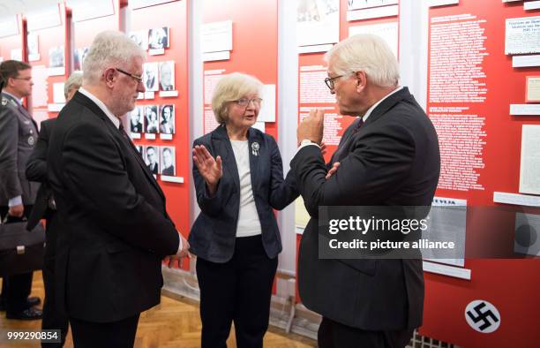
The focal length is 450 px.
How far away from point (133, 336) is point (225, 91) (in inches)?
54.4

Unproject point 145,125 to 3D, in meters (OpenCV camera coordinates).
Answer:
(-1.30, -0.50, 4.72)

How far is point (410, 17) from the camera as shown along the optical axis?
291 centimetres

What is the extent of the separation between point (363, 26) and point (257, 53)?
0.98 m

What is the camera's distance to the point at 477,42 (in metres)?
2.60

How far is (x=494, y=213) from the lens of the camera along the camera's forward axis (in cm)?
261

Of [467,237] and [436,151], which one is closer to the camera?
[436,151]

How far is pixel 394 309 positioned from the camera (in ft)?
5.16

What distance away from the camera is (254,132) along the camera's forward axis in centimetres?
269

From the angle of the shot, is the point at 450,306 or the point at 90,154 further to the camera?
the point at 450,306

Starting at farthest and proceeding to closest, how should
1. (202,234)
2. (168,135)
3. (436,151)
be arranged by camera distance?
(168,135) → (202,234) → (436,151)

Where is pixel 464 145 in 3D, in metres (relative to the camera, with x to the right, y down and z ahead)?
(1.16, -0.17, 2.70)

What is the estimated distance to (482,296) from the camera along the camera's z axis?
2693 mm

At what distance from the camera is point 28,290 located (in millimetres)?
3893

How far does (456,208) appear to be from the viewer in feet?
9.01

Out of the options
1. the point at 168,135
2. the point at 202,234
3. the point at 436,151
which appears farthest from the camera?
the point at 168,135

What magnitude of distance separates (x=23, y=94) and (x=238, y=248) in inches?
106

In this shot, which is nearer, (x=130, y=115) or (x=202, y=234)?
(x=202, y=234)

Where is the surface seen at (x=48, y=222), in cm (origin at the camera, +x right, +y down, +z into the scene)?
(-142, 31, 289)

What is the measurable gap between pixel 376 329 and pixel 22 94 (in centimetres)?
367

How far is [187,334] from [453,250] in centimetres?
218

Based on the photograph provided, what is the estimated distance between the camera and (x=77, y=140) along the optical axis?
164 cm

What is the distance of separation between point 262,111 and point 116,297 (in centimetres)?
230
